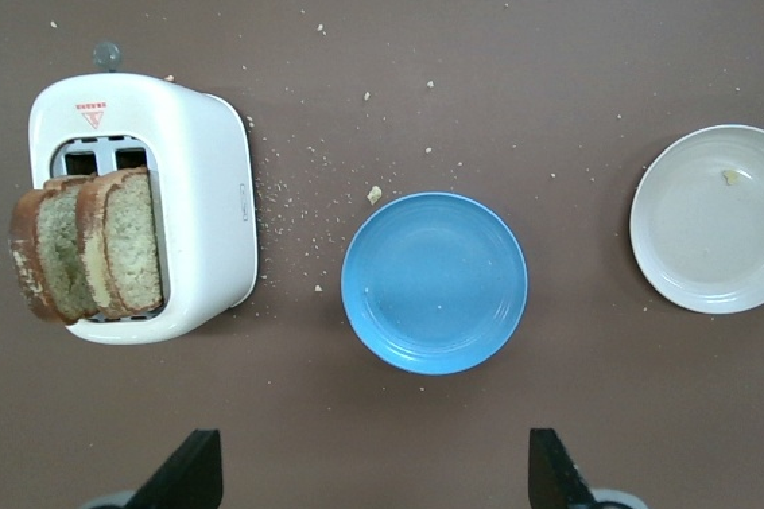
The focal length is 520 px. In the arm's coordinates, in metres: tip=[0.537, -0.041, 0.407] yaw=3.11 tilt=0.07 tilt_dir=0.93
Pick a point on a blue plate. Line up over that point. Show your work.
Blue plate: pixel (434, 267)
Where the gripper would land: (416, 244)
Offset right in the picture ≈ 0.019 m
Offset up in the picture ≈ -0.025 m
Picture right, in the arm's axes = (cos(yaw), sin(yaw)) = (cos(3.11), sin(3.11)) = (-1.000, 0.032)
Picture up, in the arm's axes = (-sin(yaw), cos(yaw)) = (-0.032, -1.000)
Move = offset right · picture right + offset up · picture up = 0.019 · (-1.000, 0.032) + (-0.025) · (-0.032, -1.000) = (-0.018, 0.026) m
Goal = tip + move = (0.537, -0.041) + (-0.018, 0.026) = (0.519, -0.015) m
Length of the move = √((-0.018)² + 0.026²) = 0.032 m
Lined up before moving (within 0.02 m)? 0.032 ≥ 0.02, so no
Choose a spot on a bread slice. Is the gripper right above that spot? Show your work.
Bread slice: pixel (113, 204)
Where the gripper would land: (416, 244)
Offset right in the picture ≈ -0.204 m
Offset up in the picture ≈ 0.063 m
Picture right, in the arm's axes = (cos(yaw), sin(yaw)) = (cos(3.11), sin(3.11)) = (-1.000, 0.032)
Picture up, in the arm's axes = (-sin(yaw), cos(yaw)) = (-0.032, -1.000)
Move = offset right · picture right + offset up · picture up = -0.204 · (-1.000, 0.032) + 0.063 · (-0.032, -1.000) = (0.202, -0.070) m
Goal = tip + move = (0.537, -0.041) + (0.202, -0.070) = (0.739, -0.111) m
Length of the move = √(0.202² + (-0.070)²) = 0.214 m
Lined up (within 0.02 m)? 0.214 ≥ 0.02, so no
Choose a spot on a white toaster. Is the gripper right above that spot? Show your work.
White toaster: pixel (101, 123)
Where the gripper would land: (416, 244)
Offset right in the picture ≈ -0.240 m
Offset up in the picture ≈ 0.122 m
Picture right, in the arm's axes = (cos(yaw), sin(yaw)) = (cos(3.11), sin(3.11)) = (-1.000, 0.032)
Picture up, in the arm's axes = (-sin(yaw), cos(yaw)) = (-0.032, -1.000)
Move = offset right · picture right + offset up · picture up = -0.240 · (-1.000, 0.032) + 0.122 · (-0.032, -1.000) = (0.236, -0.130) m
Goal = tip + move = (0.537, -0.041) + (0.236, -0.130) = (0.773, -0.171) m
Length of the move = √(0.236² + (-0.130)²) = 0.269 m
Lined up (within 0.02 m)? 0.269 ≥ 0.02, so no
